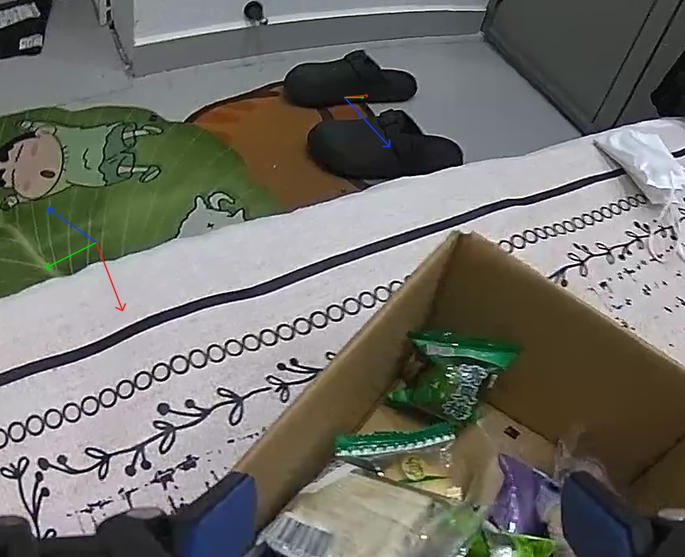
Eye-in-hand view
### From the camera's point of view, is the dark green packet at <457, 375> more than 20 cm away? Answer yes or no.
yes

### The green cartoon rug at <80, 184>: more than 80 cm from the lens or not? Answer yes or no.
yes

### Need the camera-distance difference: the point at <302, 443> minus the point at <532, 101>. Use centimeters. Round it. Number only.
-119

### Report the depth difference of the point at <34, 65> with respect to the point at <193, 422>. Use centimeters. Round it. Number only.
92

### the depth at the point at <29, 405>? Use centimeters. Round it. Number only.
30

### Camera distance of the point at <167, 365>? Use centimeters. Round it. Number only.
33

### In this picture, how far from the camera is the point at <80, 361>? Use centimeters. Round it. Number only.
32

